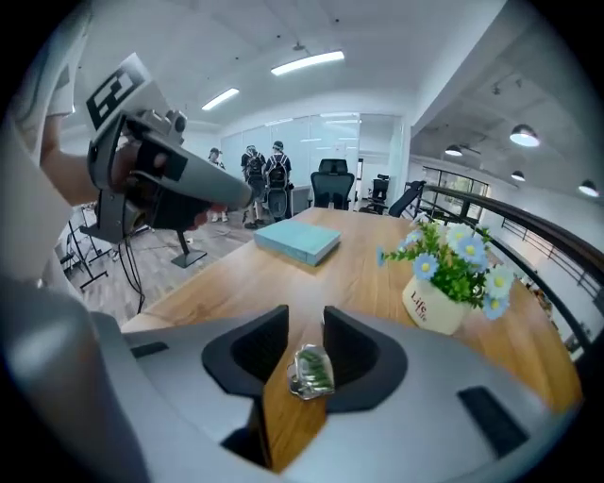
depth at the teal book @ (297, 241) ... 15.7 inches.
depth of pixel (411, 186) ... 65.8 inches.
true distance pixel (220, 290) to the teal book @ (297, 241) ... 9.1 inches.
far object pixel (416, 206) vs pixel (220, 290) ... Pixel (416, 206).
spatial distance pixel (416, 206) to pixel (317, 290) ... 97.5 inches.
estimated depth of pixel (237, 202) ... 4.7 inches.
pixel (411, 186) / pixel (343, 122) distance ... 80.3 inches.
